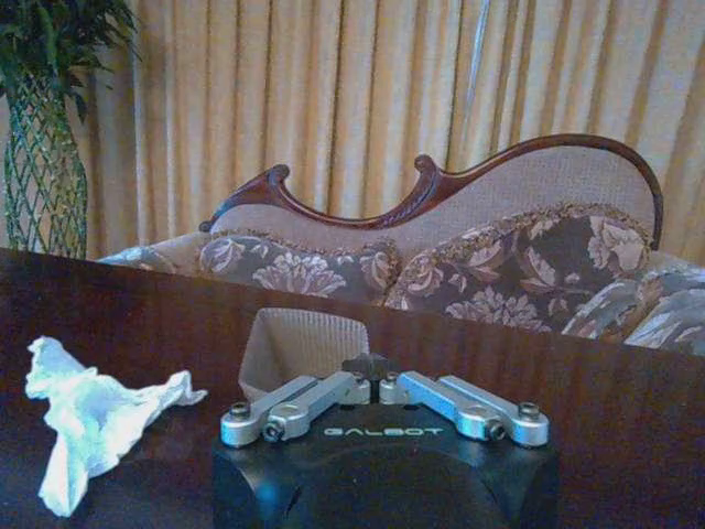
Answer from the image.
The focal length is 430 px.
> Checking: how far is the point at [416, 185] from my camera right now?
approx. 63.0 inches
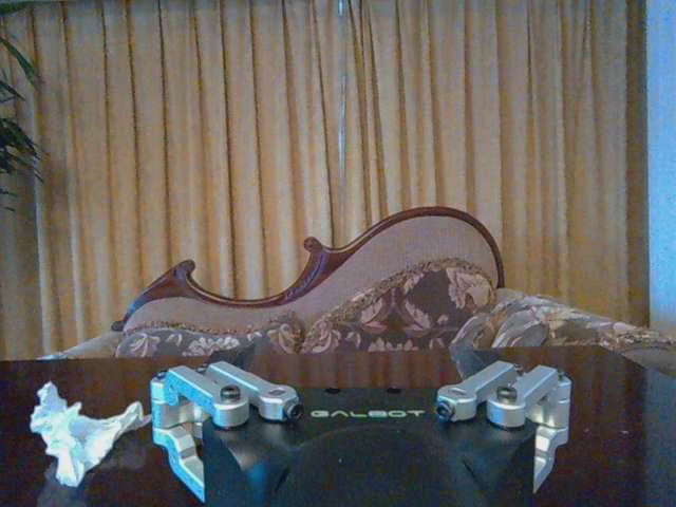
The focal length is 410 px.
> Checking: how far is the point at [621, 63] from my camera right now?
approx. 87.2 inches
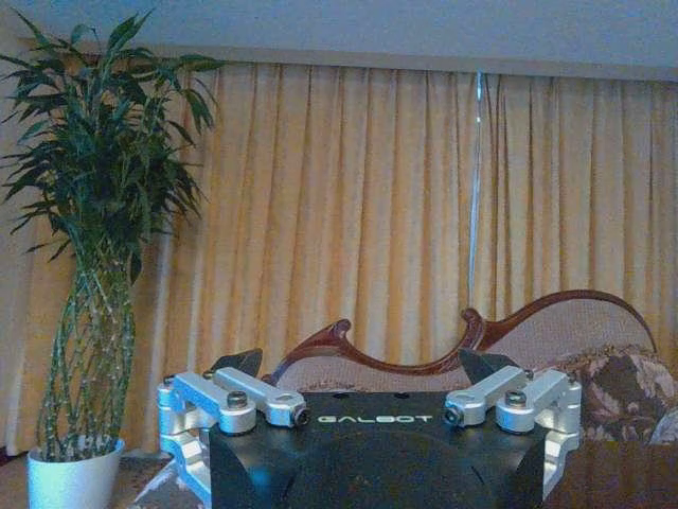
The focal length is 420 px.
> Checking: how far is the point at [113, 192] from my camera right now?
approx. 65.3 inches
